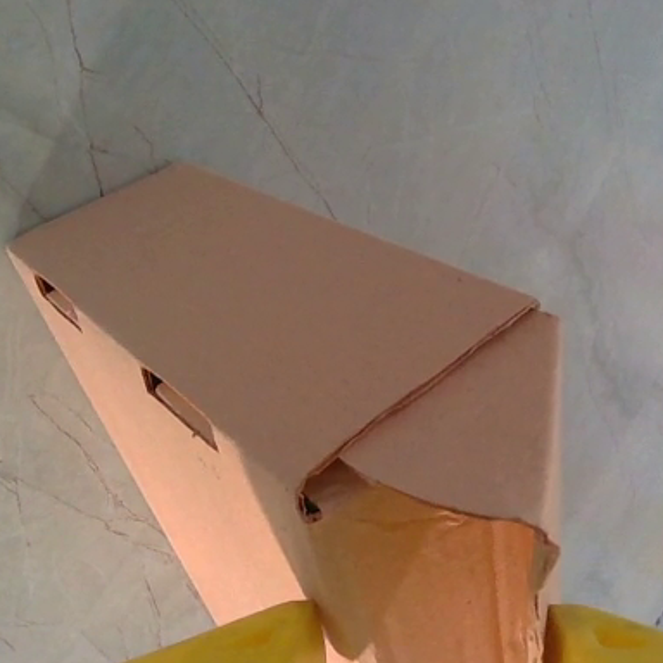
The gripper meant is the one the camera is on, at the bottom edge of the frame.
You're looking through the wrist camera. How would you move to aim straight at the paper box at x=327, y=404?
left 1.3 centimetres; up 3.4 centimetres
